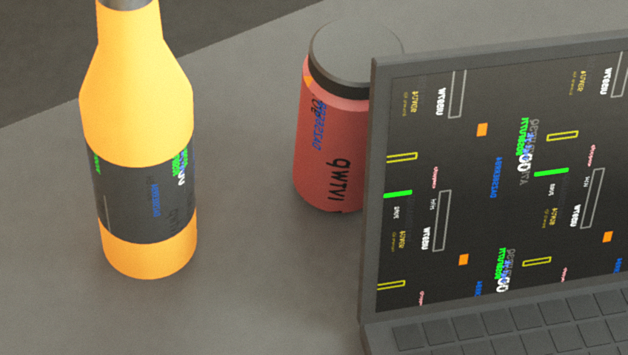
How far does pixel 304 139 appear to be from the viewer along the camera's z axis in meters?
0.62

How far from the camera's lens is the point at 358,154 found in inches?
23.94

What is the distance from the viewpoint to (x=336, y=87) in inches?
22.28

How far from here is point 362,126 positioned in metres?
0.59

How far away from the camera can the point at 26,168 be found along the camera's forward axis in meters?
0.67

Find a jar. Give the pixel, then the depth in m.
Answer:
(337,112), 0.578 m

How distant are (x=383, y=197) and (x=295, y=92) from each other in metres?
0.21

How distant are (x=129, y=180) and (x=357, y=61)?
0.481 feet

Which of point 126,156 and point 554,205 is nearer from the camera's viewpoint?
point 126,156

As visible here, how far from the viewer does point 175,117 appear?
0.52 m

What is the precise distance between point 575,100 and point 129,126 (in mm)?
237

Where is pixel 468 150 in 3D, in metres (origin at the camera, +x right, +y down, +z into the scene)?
(0.084, -0.015, 0.535)

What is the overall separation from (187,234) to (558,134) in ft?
0.75

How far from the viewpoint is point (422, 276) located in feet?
1.92

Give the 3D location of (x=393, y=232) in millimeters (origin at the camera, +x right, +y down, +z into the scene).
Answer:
(45, 31, 558)

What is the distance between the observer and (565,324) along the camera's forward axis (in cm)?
61.1

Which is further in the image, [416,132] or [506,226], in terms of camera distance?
[506,226]

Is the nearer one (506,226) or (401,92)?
(401,92)
